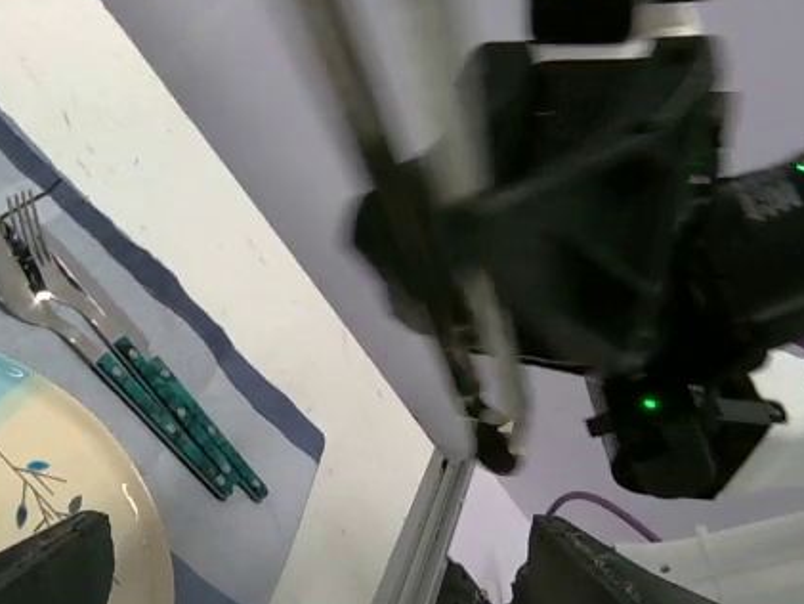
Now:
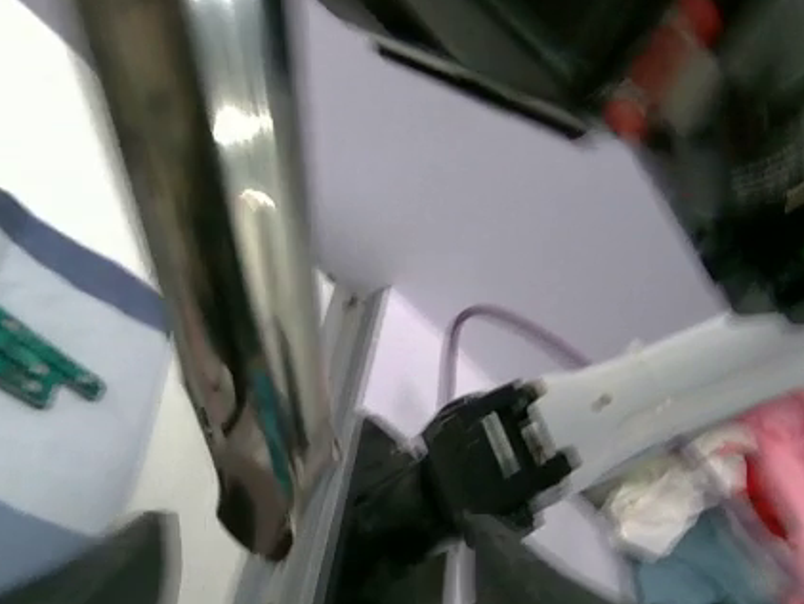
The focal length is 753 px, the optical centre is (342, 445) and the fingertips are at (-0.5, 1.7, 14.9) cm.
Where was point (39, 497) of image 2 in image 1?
[215, 572]
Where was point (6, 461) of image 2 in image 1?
[197, 537]
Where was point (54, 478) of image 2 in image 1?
[227, 559]
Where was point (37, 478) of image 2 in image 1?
[216, 556]
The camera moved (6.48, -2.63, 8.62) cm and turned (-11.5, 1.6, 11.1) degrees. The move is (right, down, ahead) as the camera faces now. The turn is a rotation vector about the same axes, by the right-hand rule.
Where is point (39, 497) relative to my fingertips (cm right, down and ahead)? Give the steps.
Match in image 1: (215, 572)
Lens distortion: small
Corrected for the turn = (215, 572) rotated by (11.5, -1.6, -11.1) degrees = (208, 445)
Disparity in x = 208 - 39 = 169 px
Pixels from centre = 208 - 342 = -134 px
Depth = (focal length * move right - pixels from centre * move ahead) / disparity = (753 * 6.48 - (-134) * 8.62) / 169 = (4879.44 - (-1155.08)) / 169 = 6034.52 / 169 = 35.7 cm
Right of the camera = (x - centre x) * depth / focal length = (39 - 342) * 35.7 / 753 = -14.4 cm
Down from the camera = (y - centre y) * depth / focal length = (497 - 445) * 35.7 / 753 = 2.5 cm
From the fingertips = (right, down, depth) - fingertips = (-14.4, 2.5, 35.7) - (-0.5, 1.7, 14.9) = (-13.9, 0.8, 20.8) cm
Is that point where the fingertips would close? no
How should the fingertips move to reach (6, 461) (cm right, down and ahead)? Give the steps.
Match in image 1: (197, 537)
Lens distortion: small
Corrected for the turn = (197, 537) rotated by (11.5, -1.6, -11.1) degrees = (182, 415)
Disparity in x = 182 - 6 = 176 px
Pixels from centre = 182 - 342 = -160 px
Depth = (focal length * move right - pixels from centre * move ahead) / disparity = (753 * 6.48 - (-160) * 8.62) / 176 = (4879.44 - (-1379.2)) / 176 = 6258.64 / 176 = 35.6 cm
Right of the camera = (x - centre x) * depth / focal length = (6 - 342) * 35.6 / 753 = -15.9 cm
Down from the camera = (y - centre y) * depth / focal length = (461 - 445) * 35.6 / 753 = 0.8 cm
From the fingertips = (right, down, depth) - fingertips = (-15.9, 0.8, 35.6) - (-0.5, 1.7, 14.9) = (-15.4, -0.9, 20.7) cm
Is that point where the fingertips would close? no
